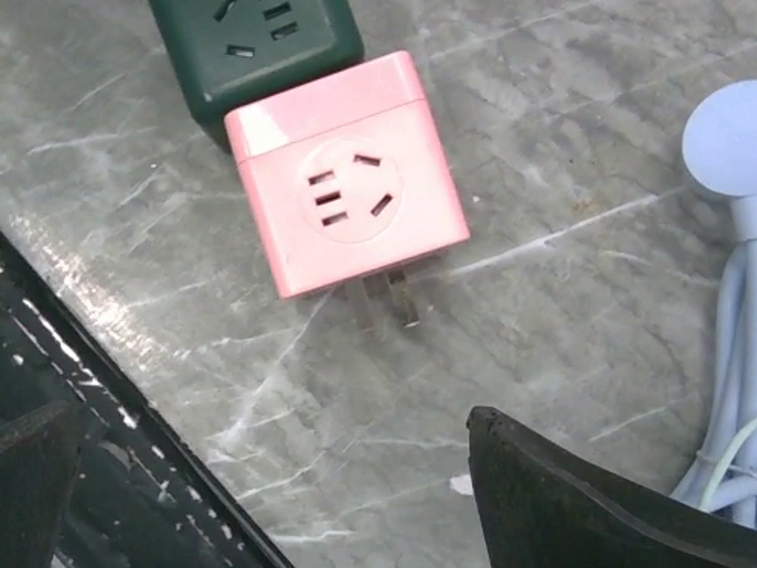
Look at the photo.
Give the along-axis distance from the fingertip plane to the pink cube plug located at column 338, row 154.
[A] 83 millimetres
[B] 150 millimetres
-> A
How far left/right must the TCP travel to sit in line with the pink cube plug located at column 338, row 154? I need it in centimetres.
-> 1.8 centimetres to the right.
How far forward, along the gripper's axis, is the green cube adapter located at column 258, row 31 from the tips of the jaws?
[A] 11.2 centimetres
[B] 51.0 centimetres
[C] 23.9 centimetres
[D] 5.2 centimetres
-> A
